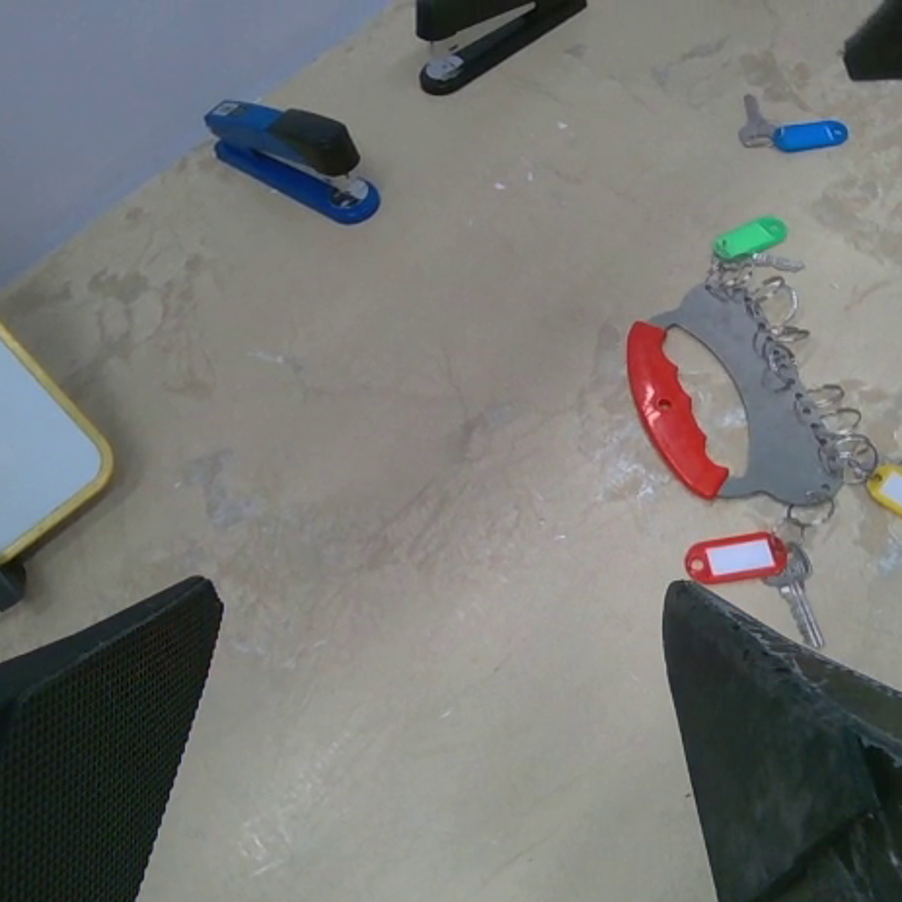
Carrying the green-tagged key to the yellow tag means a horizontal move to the right in the frame.
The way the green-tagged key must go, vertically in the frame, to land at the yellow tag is down.
